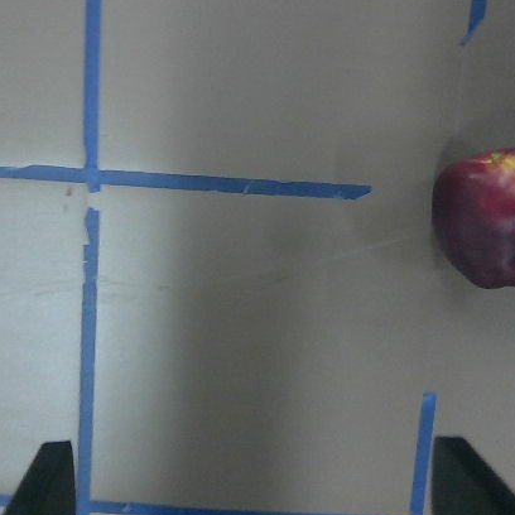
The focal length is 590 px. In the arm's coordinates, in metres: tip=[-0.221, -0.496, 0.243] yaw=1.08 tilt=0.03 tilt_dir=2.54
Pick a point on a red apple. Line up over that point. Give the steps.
Red apple: pixel (501, 206)
Going straight down, the gripper lands at: (224, 295)
Offset right in the image ≈ 0.155 m
Offset up in the image ≈ 0.059 m
Image right, in the arm's axes = (cos(yaw), sin(yaw)) = (cos(1.08), sin(1.08)) = (0.471, 0.882)
Image up, in the arm's axes = (-sin(yaw), cos(yaw)) = (-0.882, 0.471)
Move = offset right * image right + offset up * image up = 0.155 * (0.471, 0.882) + 0.059 * (-0.882, 0.471) = (0.021, 0.164) m
New position = tip + move = (-0.221, -0.496) + (0.021, 0.164) = (-0.200, -0.332) m
Length of the move = sqrt(0.021^2 + 0.164^2) = 0.165 m
Lined up to begin with (within 0.02 m)? 0.165 >= 0.02, so no
